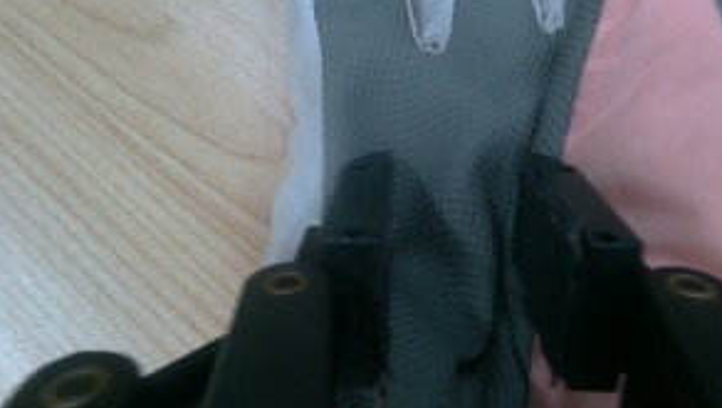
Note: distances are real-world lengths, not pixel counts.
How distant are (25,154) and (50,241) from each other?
2.1 cm

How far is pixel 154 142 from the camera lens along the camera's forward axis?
126 mm

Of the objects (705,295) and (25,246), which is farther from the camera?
(25,246)

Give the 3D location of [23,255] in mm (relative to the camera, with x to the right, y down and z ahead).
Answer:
(-70, 11, 119)

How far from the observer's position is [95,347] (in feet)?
0.38

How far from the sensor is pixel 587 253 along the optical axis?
0.224 ft

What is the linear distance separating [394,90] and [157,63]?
68mm

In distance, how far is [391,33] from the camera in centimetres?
10.0

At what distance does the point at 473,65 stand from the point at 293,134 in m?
0.05

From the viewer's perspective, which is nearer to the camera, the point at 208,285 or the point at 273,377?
the point at 273,377

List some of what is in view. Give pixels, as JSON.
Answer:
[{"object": "pink cuff", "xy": [668, 137]}]

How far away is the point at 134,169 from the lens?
0.12 m

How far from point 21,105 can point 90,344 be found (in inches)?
2.22

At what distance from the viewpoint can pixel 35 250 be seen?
0.12m

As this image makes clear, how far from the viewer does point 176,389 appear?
0.07 metres

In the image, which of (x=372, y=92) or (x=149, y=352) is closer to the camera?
(x=372, y=92)

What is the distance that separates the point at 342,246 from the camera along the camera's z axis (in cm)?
7.0

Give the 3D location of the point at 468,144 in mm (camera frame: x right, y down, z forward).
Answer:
(19, -10, 92)
